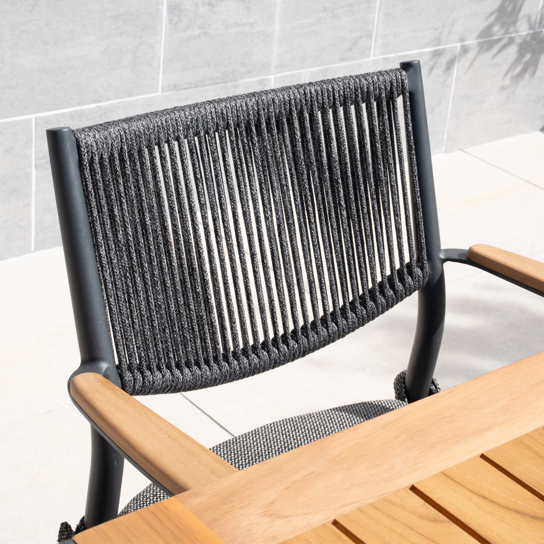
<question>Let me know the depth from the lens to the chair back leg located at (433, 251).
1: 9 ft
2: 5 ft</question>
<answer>2</answer>
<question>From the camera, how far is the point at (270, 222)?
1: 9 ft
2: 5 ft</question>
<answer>2</answer>
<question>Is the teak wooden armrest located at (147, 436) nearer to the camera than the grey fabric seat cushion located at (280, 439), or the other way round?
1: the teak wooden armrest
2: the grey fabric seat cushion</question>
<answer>1</answer>
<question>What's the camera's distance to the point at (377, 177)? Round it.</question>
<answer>5 ft</answer>
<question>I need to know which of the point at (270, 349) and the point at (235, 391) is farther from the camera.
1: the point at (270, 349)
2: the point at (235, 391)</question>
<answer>2</answer>
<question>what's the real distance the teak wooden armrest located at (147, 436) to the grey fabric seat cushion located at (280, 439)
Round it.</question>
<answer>1 ft</answer>
